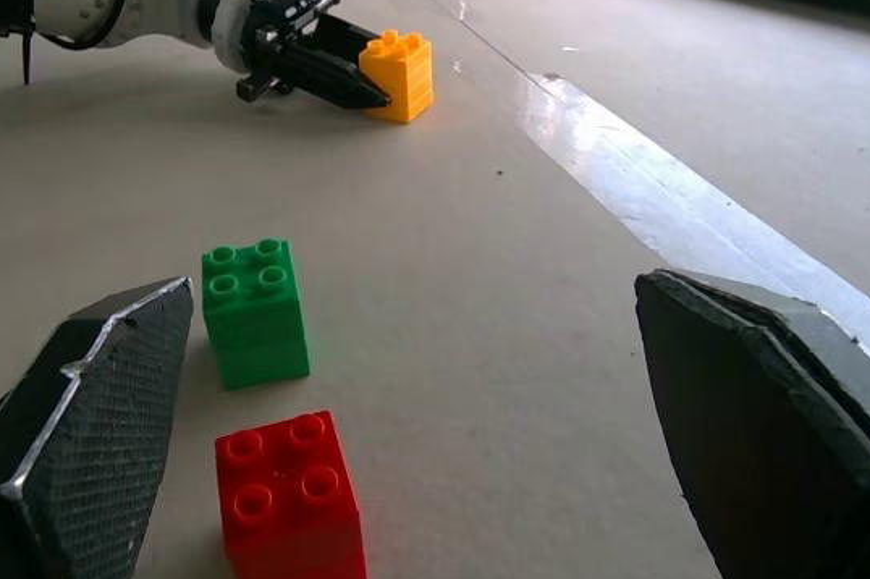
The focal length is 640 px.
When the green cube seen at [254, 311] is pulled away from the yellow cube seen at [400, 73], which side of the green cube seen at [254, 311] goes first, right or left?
Left
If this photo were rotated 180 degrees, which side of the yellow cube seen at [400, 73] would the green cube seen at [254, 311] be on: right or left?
Right
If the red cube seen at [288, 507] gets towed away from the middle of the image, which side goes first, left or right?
Left
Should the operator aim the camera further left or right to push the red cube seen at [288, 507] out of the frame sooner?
Right
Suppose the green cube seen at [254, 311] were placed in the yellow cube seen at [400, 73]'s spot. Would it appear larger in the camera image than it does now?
No
